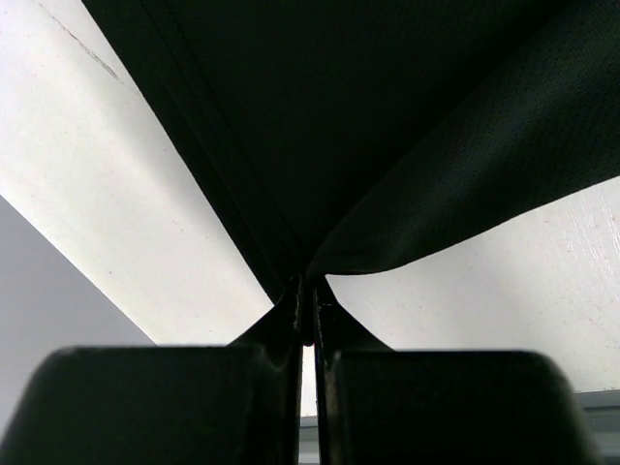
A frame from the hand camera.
> What depth would a depth sensor at the camera report for the point at [107, 248] in cm? Return JSON.
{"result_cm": 20.7}
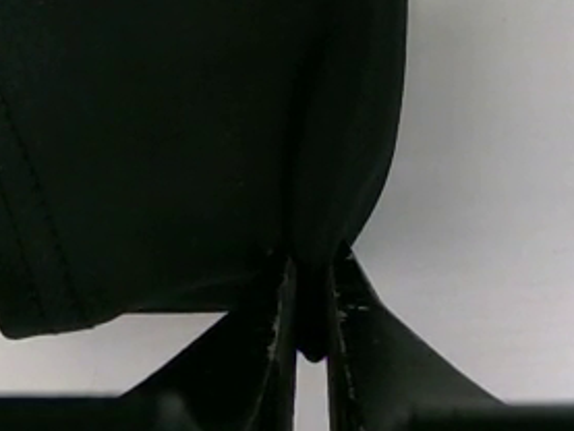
> What depth would a depth sensor at the camera report for the point at [173, 160] in cm? Return JSON.
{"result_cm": 14.6}
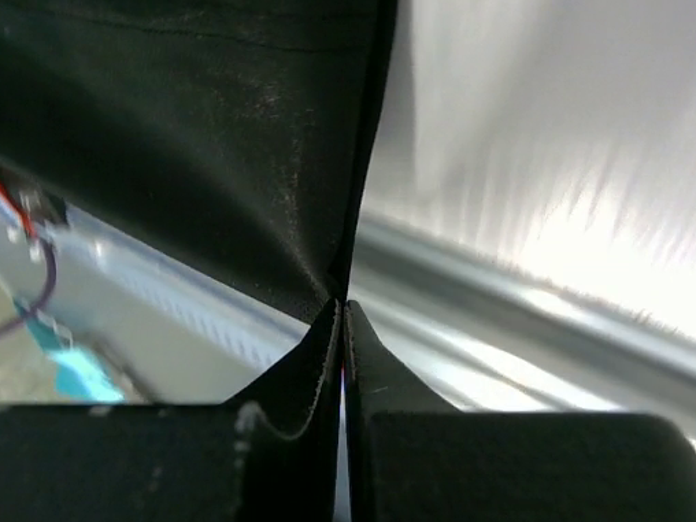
> What depth would a depth sensor at the camera report for the point at [513, 311] in cm? Return JSON.
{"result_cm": 17.7}
